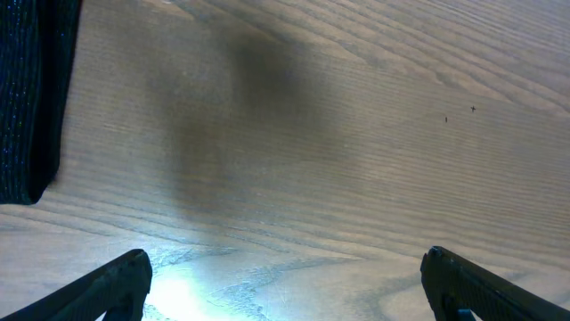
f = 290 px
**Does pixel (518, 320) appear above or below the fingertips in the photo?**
below

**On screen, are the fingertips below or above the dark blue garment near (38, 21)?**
below

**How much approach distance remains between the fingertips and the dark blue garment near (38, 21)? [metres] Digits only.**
0.140

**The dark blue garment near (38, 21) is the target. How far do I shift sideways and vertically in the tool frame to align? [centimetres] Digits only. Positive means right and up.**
-16.4, 7.1

